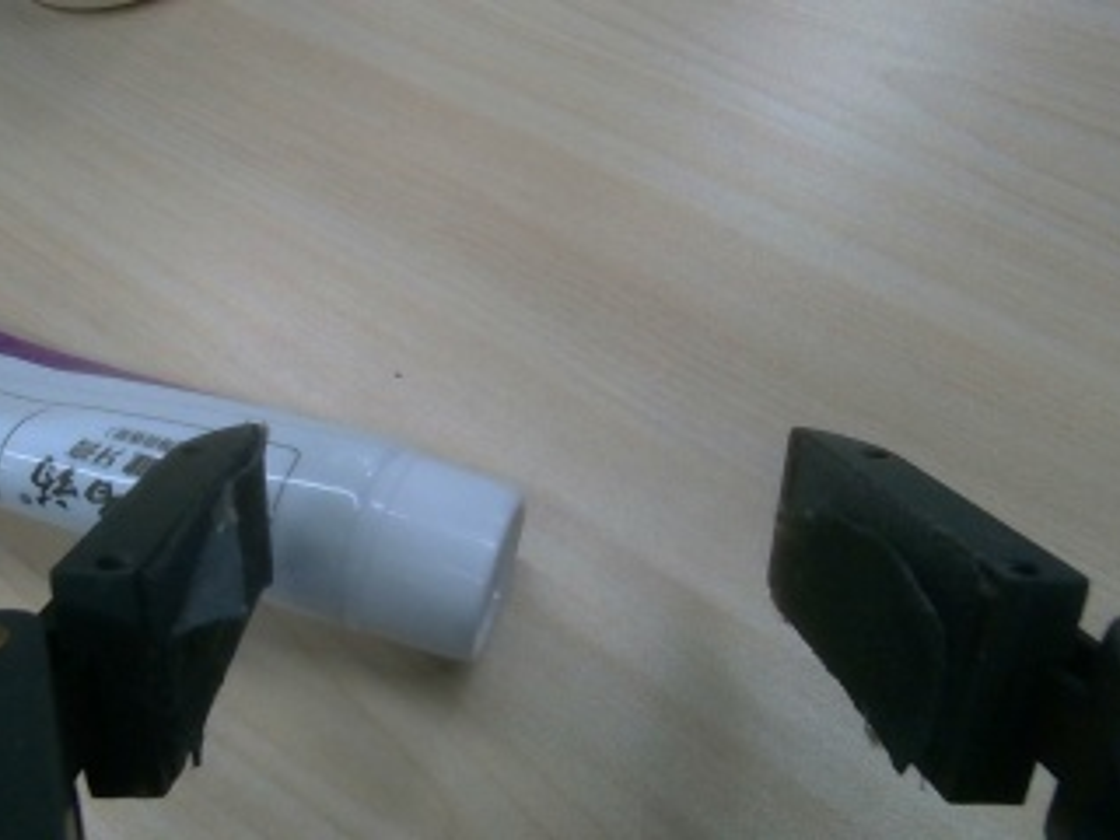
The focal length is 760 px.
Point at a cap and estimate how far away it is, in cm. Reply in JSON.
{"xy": [442, 516], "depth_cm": 10.9}
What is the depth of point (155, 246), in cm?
17.3
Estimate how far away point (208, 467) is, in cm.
7.9
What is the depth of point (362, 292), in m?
0.162
